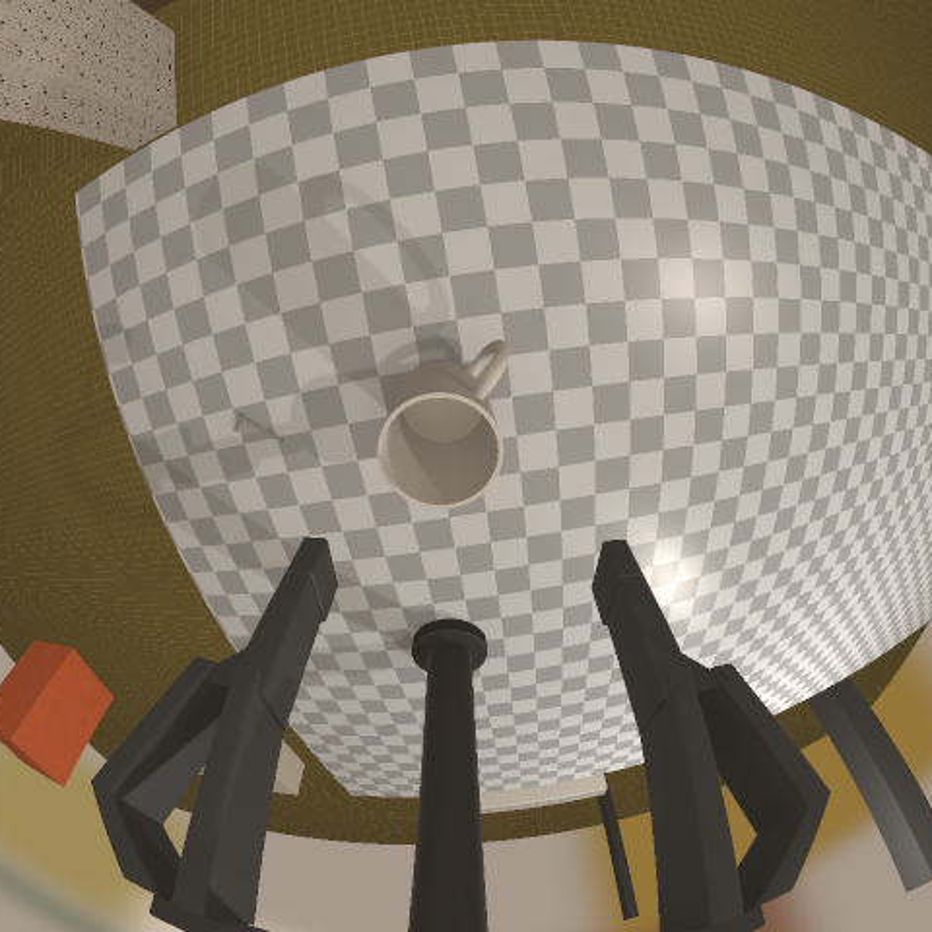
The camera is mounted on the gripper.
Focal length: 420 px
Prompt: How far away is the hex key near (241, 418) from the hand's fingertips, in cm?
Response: 29.7 centimeters

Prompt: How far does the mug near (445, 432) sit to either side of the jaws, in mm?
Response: left: 17 millimeters

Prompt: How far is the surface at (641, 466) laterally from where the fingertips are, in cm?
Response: right: 17.4 centimeters

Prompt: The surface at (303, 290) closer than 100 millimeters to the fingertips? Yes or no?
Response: no

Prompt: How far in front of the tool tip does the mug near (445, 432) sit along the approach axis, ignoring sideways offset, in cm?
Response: 22.0 centimeters

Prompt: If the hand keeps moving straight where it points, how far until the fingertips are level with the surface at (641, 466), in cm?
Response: 22.9 centimeters

